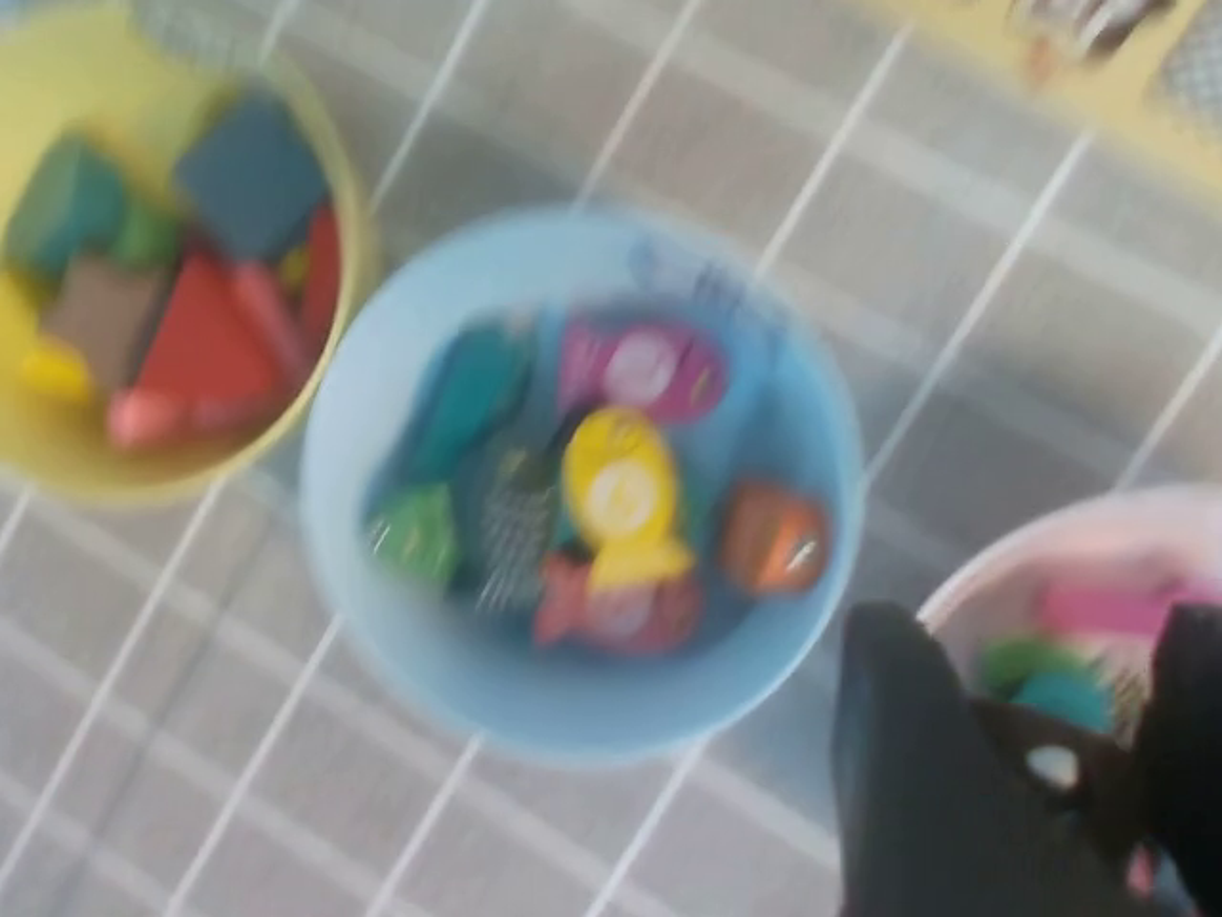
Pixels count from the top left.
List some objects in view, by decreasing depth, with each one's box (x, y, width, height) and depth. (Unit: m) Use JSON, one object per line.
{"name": "yellow bowl", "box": [0, 4, 378, 500], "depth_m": 0.309}
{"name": "green toy", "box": [107, 201, 72, 70], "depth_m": 0.308}
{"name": "green toy", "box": [4, 134, 124, 149], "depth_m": 0.307}
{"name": "blue wooden block", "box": [174, 96, 154, 166], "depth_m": 0.295}
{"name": "red wooden block", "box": [107, 390, 177, 59], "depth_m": 0.282}
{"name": "red wooden block", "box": [300, 206, 42, 147], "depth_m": 0.278}
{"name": "red wooden block", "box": [233, 262, 80, 124], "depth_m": 0.275}
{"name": "red wooden block", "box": [134, 252, 158, 153], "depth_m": 0.273}
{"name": "teal toy fish", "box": [395, 323, 140, 160], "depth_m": 0.272}
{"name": "purple toy fish", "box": [558, 321, 168, 101], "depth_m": 0.269}
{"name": "red toy fish", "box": [535, 556, 168, 99], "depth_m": 0.269}
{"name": "blue bowl", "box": [302, 208, 559, 556], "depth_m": 0.267}
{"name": "green toy", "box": [370, 483, 90, 105], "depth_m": 0.266}
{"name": "yellow toy fish", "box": [561, 407, 134, 183], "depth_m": 0.257}
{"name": "green toy", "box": [978, 634, 114, 67], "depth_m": 0.254}
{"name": "pink bowl", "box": [918, 485, 304, 201], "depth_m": 0.252}
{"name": "orange toy", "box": [718, 481, 111, 113], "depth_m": 0.251}

